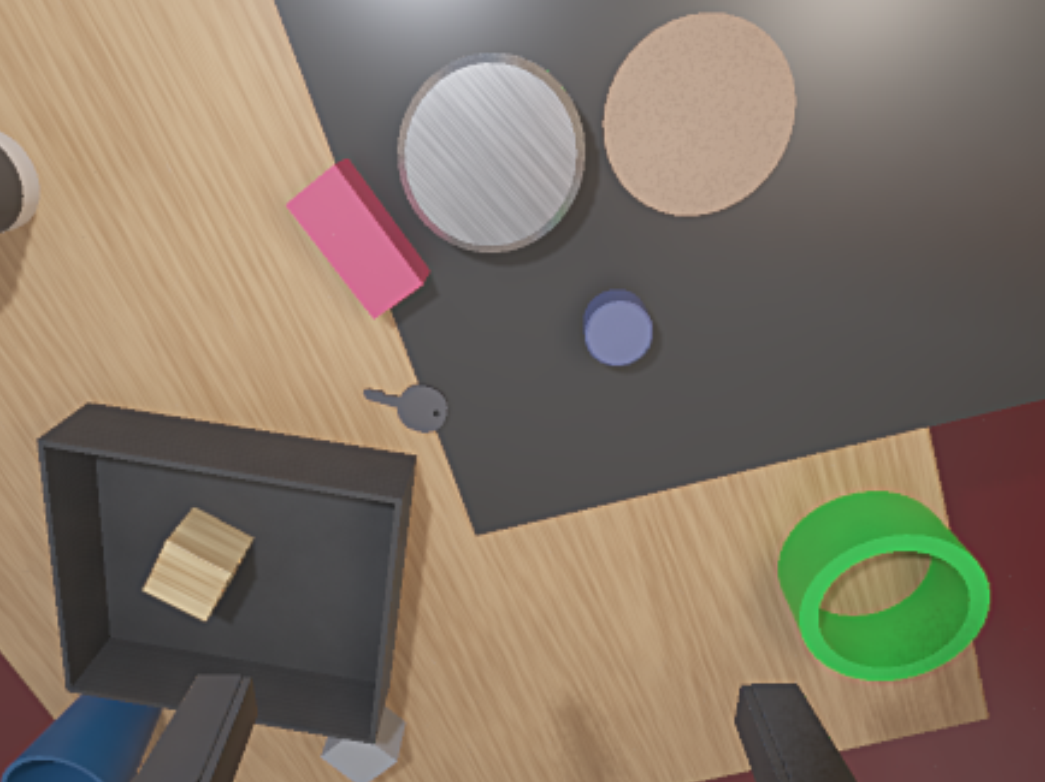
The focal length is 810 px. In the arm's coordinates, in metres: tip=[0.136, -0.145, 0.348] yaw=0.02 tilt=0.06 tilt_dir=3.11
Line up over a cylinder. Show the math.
Cylinder: at (617, 328)
Going straight down, the gripper lands at: (529, 302)
Offset right in the picture ≈ 0.044 m
Offset up in the picture ≈ -0.005 m
Picture right, in the arm's axes = (cos(yaw), sin(yaw)) = (cos(0.02), sin(0.02)) = (1.000, 0.020)
Picture up, in the arm's axes = (-sin(yaw), cos(yaw)) = (-0.020, 1.000)
Move = offset right × picture right + offset up × picture up = 0.044 × (1.000, 0.020) + (-0.005) × (-0.020, 1.000) = (0.044, -0.004) m
Goal = tip + move = (0.136, -0.145) + (0.044, -0.004) = (0.180, -0.149) m
Length of the move = √(0.044² + (-0.004)²) = 0.044 m
Lined up before the move (within 0.02 m)? 0.044 ≥ 0.02, so no
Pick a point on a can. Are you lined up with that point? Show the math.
Can: at (492, 152)
Going straight down, the gripper lands at: (529, 302)
Offset right in the picture ≈ -0.017 m
Offset up in the picture ≈ 0.076 m
Picture right, in the arm's axes = (cos(yaw), sin(yaw)) = (cos(0.02), sin(0.02)) = (1.000, 0.020)
Picture up, in the arm's axes = (-sin(yaw), cos(yaw)) = (-0.020, 1.000)
Move = offset right × picture right + offset up × picture up = -0.017 × (1.000, 0.020) + 0.076 × (-0.020, 1.000) = (-0.019, 0.076) m
Goal = tip + move = (0.136, -0.145) + (-0.019, 0.076) = (0.117, -0.069) m
Length of the move = √((-0.019)² + 0.076²) = 0.078 m
Lined up (within 0.02 m)? 0.078 ≥ 0.02, so no
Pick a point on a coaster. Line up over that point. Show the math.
Coaster: at (699, 114)
Going straight down, the gripper lands at: (529, 302)
Offset right in the picture ≈ 0.076 m
Offset up in the picture ≈ 0.091 m
Picture right, in the arm's axes = (cos(yaw), sin(yaw)) = (cos(0.02), sin(0.02)) = (1.000, 0.020)
Picture up, in the arm's axes = (-sin(yaw), cos(yaw)) = (-0.020, 1.000)
Move = offset right × picture right + offset up × picture up = 0.076 × (1.000, 0.020) + 0.091 × (-0.020, 1.000) = (0.074, 0.093) m
Goal = tip + move = (0.136, -0.145) + (0.074, 0.093) = (0.210, -0.052) m
Length of the move = √(0.074² + 0.093²) = 0.119 m
Lined up before the move (within 0.02 m)? 0.119 ≥ 0.02, so no
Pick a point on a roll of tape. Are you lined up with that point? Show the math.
Roll of tape: at (899, 626)
Going straight down, the gripper lands at: (529, 302)
Offset right in the picture ≈ 0.219 m
Offset up in the picture ≈ -0.182 m
Picture right, in the arm's axes = (cos(yaw), sin(yaw)) = (cos(0.02), sin(0.02)) = (1.000, 0.020)
Picture up, in the arm's axes = (-sin(yaw), cos(yaw)) = (-0.020, 1.000)
Move = offset right × picture right + offset up × picture up = 0.219 × (1.000, 0.020) + (-0.182) × (-0.020, 1.000) = (0.223, -0.178) m
Goal = tip + move = (0.136, -0.145) + (0.223, -0.178) = (0.359, -0.323) m
Length of the move = √(0.223² + (-0.178)²) = 0.285 m
Lined up (within 0.02 m)? 0.285 ≥ 0.02, so no
